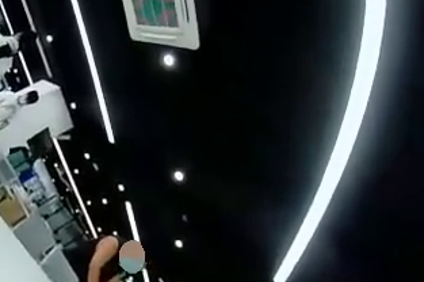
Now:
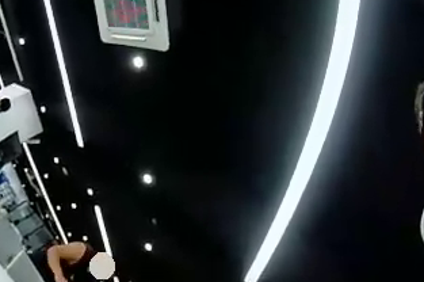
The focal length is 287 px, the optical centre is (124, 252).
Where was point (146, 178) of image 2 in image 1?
[178, 175]
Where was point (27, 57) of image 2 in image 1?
[55, 54]
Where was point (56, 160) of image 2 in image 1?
[86, 156]
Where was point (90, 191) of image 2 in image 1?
[120, 187]
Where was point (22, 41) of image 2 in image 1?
[49, 38]
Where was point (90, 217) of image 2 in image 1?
[120, 213]
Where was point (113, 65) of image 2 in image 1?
[143, 63]
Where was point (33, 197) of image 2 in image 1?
[63, 191]
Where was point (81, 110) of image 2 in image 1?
[112, 107]
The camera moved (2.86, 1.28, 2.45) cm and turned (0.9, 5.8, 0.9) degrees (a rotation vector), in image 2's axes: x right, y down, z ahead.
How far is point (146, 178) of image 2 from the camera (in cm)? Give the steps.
Same point in image 1: (178, 175)
Lens distortion: small
With the camera's turn undone = (178, 175) rotated by (-0.9, -5.8, -0.9) degrees = (147, 180)
Shift in y = 180 - 178 = 2 px, too small to triangulate
Depth: about 368.6 cm
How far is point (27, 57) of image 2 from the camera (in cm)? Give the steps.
Same point in image 1: (55, 54)
Lens distortion: too large to triangulate
Depth: about 416.9 cm
